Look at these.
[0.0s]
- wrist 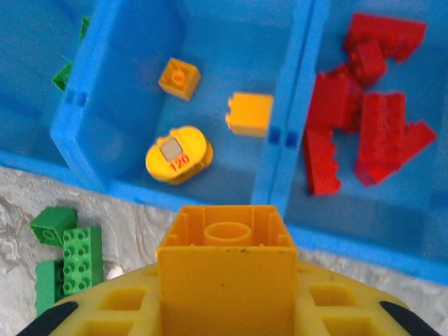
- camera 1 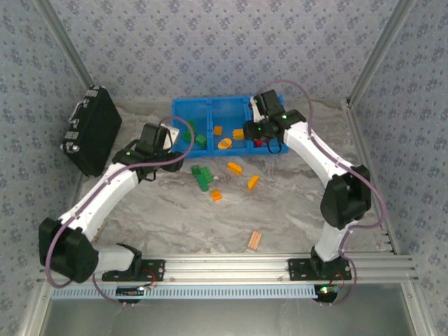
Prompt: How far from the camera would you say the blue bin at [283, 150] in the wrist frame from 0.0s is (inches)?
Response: 6.6 in

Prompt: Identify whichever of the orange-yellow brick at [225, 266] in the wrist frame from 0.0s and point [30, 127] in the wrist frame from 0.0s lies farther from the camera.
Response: point [30, 127] in the wrist frame from 0.0s

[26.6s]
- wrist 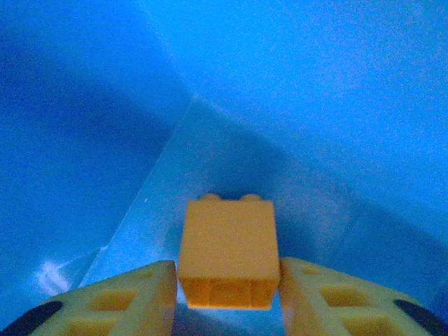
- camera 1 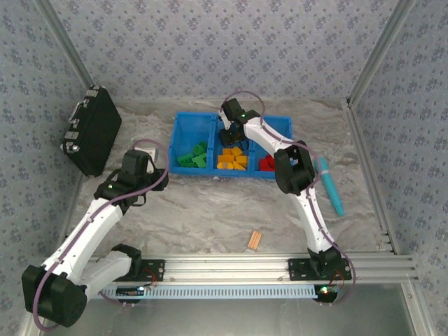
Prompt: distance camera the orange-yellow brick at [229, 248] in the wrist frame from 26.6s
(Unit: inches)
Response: 3.5 in

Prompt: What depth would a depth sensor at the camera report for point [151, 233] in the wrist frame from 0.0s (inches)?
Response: 11.3 in

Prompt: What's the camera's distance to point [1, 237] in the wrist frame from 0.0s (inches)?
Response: 12.5 in

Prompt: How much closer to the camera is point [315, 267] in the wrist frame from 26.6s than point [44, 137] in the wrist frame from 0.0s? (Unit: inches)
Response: 9.7 in

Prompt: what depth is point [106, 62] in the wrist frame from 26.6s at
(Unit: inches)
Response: 2.9 in

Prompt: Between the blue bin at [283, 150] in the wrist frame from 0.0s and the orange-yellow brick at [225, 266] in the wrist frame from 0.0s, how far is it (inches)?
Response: 4.7 in

